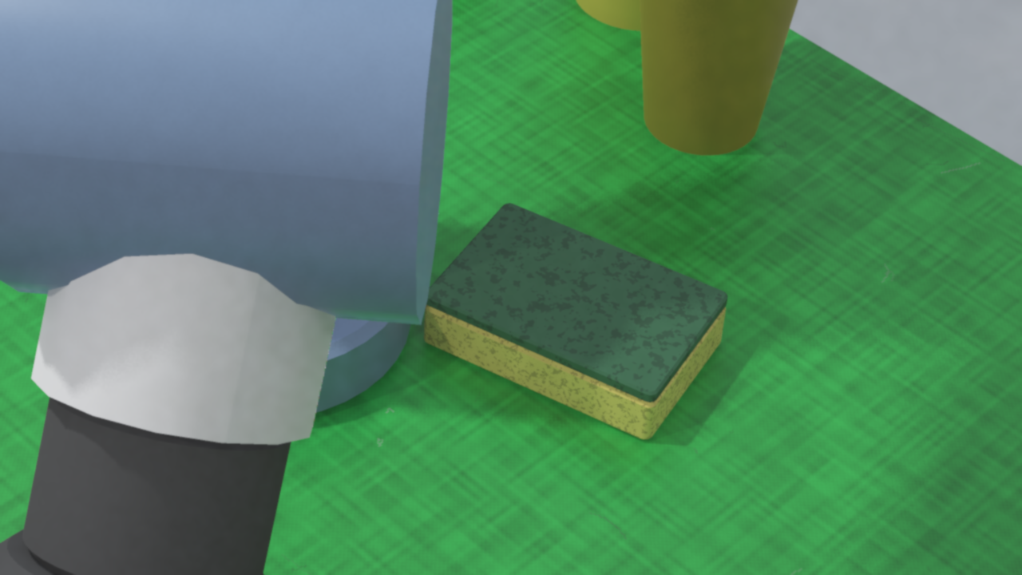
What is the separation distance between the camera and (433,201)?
536 millimetres

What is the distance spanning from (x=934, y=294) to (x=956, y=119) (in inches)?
46.85

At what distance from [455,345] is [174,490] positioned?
1.241ft

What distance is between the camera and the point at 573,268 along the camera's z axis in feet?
2.900

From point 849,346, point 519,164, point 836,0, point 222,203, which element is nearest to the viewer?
point 222,203

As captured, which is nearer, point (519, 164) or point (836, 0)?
point (519, 164)

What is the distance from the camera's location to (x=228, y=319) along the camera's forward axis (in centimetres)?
49.5

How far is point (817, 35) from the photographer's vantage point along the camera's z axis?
7.095ft

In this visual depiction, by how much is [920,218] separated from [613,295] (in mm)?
166

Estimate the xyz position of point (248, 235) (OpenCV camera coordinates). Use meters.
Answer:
(-0.058, -0.012, 0.485)

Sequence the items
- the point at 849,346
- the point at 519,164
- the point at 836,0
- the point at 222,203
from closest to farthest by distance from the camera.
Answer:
the point at 222,203 < the point at 849,346 < the point at 519,164 < the point at 836,0

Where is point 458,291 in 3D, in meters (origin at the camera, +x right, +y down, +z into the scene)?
(-0.021, 0.001, 0.871)

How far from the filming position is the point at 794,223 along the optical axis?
0.952 m

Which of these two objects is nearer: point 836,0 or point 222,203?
point 222,203

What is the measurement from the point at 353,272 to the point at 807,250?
477 mm

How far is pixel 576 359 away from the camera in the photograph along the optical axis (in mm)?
847

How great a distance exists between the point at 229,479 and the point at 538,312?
36.5cm

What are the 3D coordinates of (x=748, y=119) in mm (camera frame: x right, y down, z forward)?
(106, -75, 974)

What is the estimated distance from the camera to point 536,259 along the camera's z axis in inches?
34.90

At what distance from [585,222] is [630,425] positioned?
0.126 m

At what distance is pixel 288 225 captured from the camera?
0.484 metres

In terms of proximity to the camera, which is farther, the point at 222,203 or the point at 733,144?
the point at 733,144

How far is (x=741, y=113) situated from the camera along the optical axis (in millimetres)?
966
